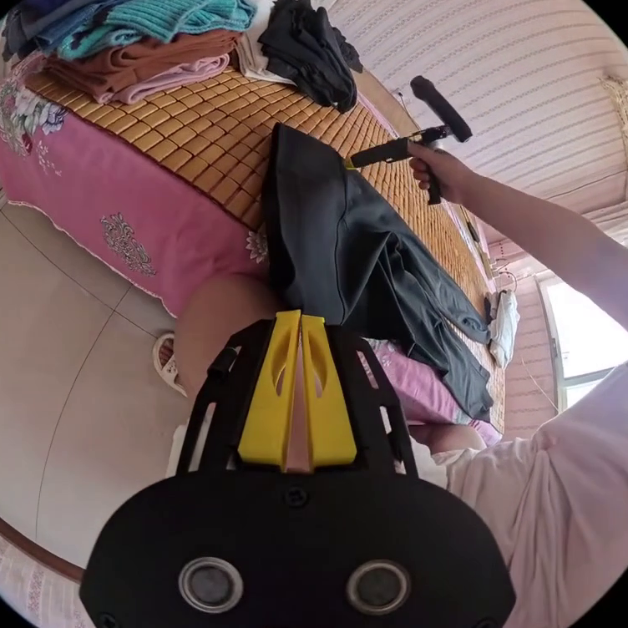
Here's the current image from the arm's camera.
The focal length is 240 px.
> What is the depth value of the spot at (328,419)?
Roughly 2.8 in from the viewpoint.
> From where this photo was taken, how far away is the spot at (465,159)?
Maybe 61.5 in.
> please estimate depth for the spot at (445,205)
The depth is 40.0 in.
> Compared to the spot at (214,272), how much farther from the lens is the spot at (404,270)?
The spot at (404,270) sits 8.1 in further back.
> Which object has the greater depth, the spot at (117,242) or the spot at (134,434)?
The farther one is the spot at (134,434).
